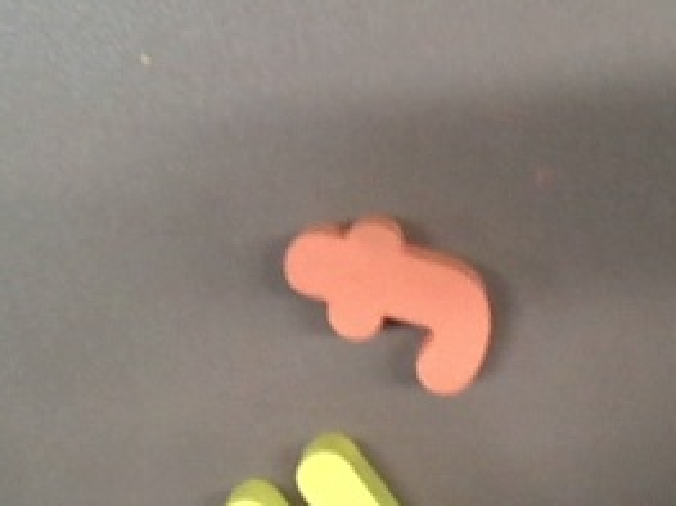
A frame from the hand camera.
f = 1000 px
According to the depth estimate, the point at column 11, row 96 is 15 centimetres from the camera.
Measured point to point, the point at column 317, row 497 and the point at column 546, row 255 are 5 centimetres apart.
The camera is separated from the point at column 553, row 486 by 15 centimetres.
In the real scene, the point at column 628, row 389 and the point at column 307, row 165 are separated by 6 centimetres, point to point.
